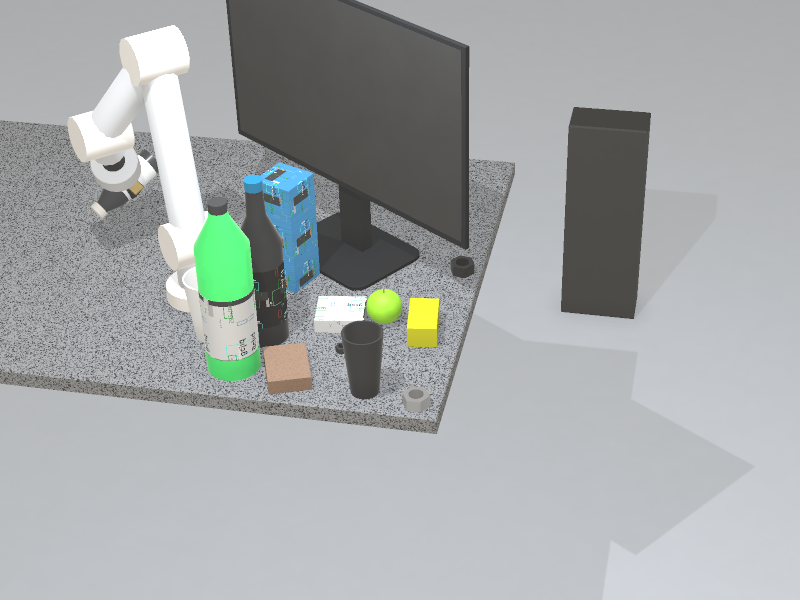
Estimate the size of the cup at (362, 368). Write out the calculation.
Physical size: about 12.4 cm
Endpoints: (362, 320), (362, 398)
Apparent size = 398 - 320 = 78 px
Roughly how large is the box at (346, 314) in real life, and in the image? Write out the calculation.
Physical size: about 8.6 cm
Endpoints: (315, 314), (366, 314)
Apparent size = 366 - 315 = 51 px
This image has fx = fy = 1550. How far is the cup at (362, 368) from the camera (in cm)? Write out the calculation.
Distance from the camera = focal length * physical size / apparent size = 1550 * 12.4 / 78 = 246.4 cm
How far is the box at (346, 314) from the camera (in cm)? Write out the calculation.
Distance from the camera = focal length * physical size / apparent size = 1550 * 8.6 / 51 = 261.4 cm
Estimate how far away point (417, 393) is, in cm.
244.8
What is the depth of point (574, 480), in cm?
364.6
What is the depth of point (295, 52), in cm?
267.5
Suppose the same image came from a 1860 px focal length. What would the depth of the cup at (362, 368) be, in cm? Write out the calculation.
Distance from the camera = focal length * physical size / apparent size = 1860 * 12.4 / 78 = 295.7 cm
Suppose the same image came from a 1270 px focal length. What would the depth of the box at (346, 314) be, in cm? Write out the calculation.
Distance from the camera = focal length * physical size / apparent size = 1270 * 8.6 / 51 = 214.2 cm
